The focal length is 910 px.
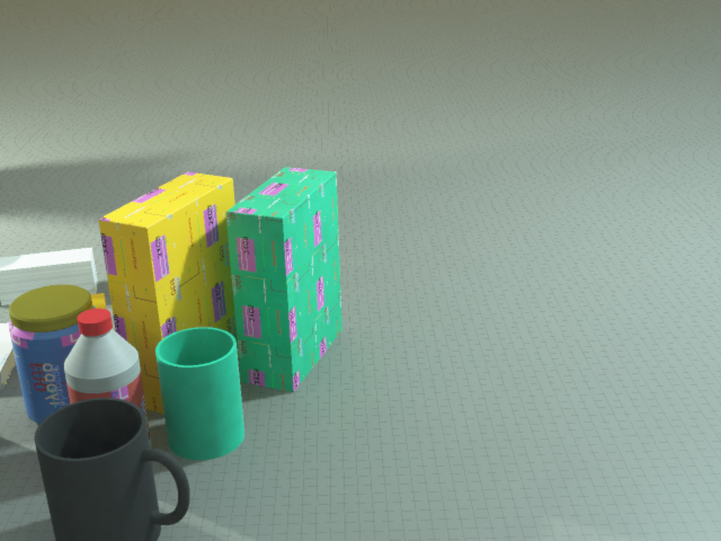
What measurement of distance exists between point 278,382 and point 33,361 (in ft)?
0.84

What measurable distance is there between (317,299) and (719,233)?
662 mm

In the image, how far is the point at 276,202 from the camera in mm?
936

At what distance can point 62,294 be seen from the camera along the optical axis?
36.36 inches

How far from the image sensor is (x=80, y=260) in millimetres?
1187

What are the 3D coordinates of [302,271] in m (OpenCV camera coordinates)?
(-0.061, 0.001, 0.961)

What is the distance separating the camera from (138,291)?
89.3cm

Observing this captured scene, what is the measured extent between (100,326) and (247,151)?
99.1cm

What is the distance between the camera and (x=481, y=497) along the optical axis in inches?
32.29

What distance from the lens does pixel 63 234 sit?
4.604ft

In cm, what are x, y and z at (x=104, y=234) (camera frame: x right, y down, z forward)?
(-25.0, -3.5, 88.2)

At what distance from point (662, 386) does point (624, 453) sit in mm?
136

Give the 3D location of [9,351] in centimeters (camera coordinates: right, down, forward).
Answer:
(-40.3, 9.3, 103.4)

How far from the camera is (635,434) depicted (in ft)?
2.96

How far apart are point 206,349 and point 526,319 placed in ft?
1.36

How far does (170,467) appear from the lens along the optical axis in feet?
2.39

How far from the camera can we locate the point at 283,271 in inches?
36.28

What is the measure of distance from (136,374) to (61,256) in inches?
16.61
